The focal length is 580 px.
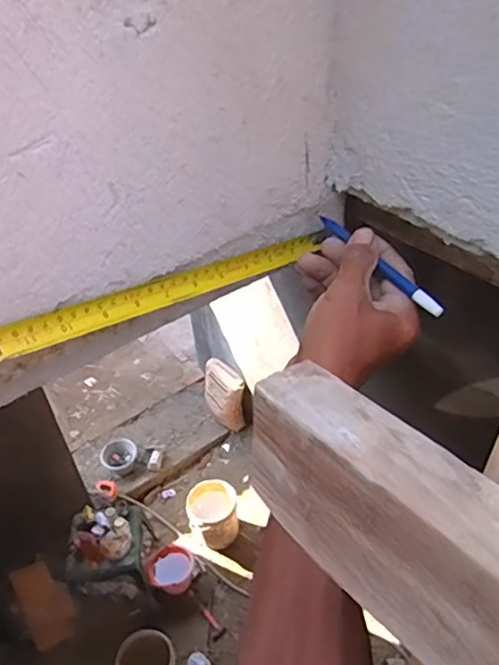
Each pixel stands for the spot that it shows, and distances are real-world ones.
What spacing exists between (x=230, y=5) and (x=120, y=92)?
0.298 ft

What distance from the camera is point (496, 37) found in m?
0.329

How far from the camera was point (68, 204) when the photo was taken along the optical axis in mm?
359

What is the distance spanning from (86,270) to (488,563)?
0.306m

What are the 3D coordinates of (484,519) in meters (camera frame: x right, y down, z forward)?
(0.073, 0.058, 0.182)

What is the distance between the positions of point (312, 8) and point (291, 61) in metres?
0.036

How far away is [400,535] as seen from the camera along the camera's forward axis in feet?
0.619

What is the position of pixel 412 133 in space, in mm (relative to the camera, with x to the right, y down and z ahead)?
(115, -140, 406)

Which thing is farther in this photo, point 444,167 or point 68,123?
point 444,167

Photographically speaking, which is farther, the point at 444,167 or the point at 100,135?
the point at 444,167

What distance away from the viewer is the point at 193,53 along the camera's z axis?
14.22 inches

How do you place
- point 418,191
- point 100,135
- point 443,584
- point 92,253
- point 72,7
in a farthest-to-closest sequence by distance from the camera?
point 418,191
point 92,253
point 100,135
point 72,7
point 443,584

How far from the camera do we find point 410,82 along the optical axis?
38.8cm

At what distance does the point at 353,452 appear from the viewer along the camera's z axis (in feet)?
0.666

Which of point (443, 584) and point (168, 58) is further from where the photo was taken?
point (168, 58)

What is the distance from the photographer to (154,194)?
15.46 inches

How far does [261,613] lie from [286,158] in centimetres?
32.1

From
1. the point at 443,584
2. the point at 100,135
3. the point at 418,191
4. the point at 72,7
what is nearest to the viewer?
the point at 443,584

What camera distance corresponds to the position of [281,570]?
0.351m

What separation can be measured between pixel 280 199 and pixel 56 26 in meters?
0.213

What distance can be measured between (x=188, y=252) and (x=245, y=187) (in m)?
0.066

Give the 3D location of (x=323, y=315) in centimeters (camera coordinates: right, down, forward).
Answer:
(5.3, -1.2, 41.5)

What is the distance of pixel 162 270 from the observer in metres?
0.429
